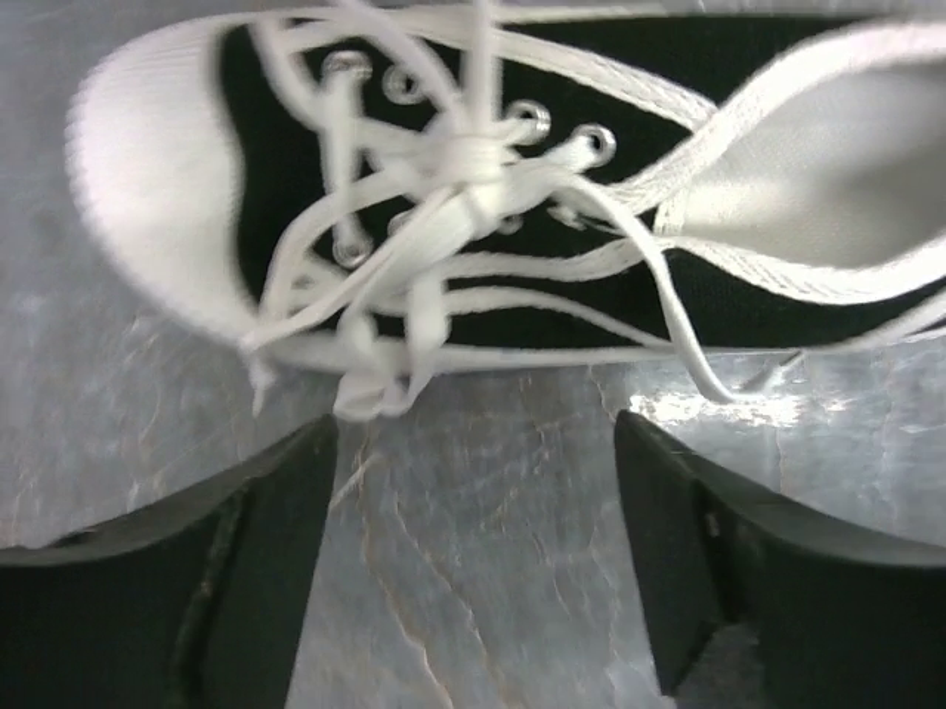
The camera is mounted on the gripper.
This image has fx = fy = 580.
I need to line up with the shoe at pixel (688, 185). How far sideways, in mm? Laterally, the shoe at pixel (688, 185) lies away from the gripper tips by 44 millimeters right.
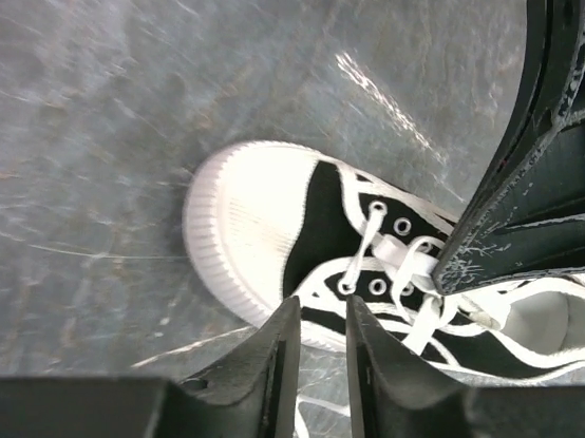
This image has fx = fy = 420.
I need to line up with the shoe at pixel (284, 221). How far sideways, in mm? Laterally, the shoe at pixel (284, 221) lies away from the gripper tips by 18 millimeters left.
